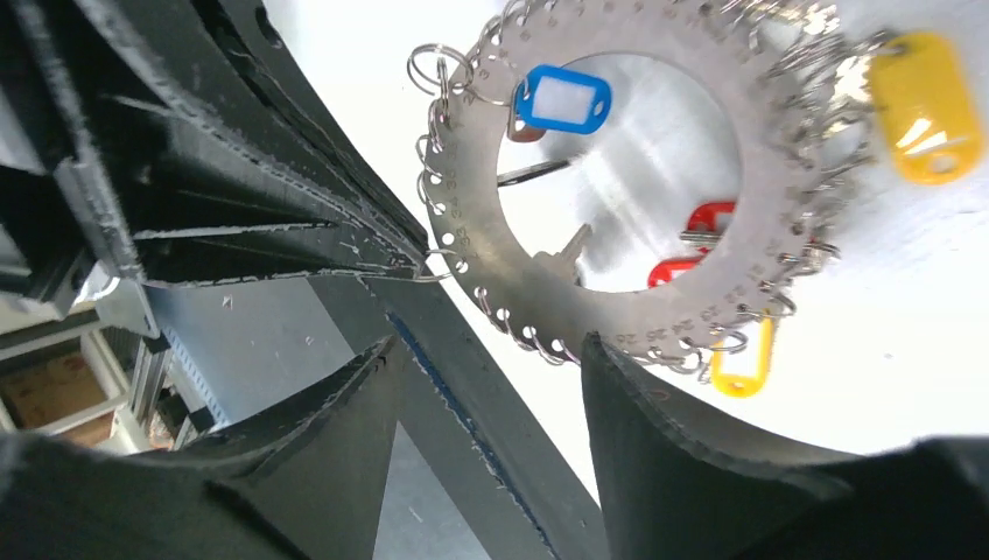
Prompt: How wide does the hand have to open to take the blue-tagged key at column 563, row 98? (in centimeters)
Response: Probably around 2.2 centimeters.

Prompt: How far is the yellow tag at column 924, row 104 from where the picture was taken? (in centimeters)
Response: Maybe 16.0 centimeters.

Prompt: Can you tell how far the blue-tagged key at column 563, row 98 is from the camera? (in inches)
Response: Depth: 7.1 inches.

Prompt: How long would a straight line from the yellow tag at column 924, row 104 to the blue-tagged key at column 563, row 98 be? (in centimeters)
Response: The distance is about 11.5 centimeters.

